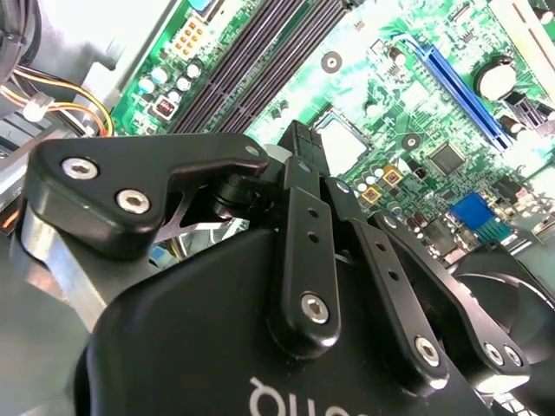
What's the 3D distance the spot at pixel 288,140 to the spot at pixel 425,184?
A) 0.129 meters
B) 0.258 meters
A
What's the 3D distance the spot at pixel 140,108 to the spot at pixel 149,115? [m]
0.006 meters
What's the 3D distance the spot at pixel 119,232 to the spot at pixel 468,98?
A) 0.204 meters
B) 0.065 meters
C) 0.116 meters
A
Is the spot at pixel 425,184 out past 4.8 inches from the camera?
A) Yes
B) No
A
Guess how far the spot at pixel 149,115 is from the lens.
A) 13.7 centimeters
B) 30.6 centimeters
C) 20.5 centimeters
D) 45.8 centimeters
C
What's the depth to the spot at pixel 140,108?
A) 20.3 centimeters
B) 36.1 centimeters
A
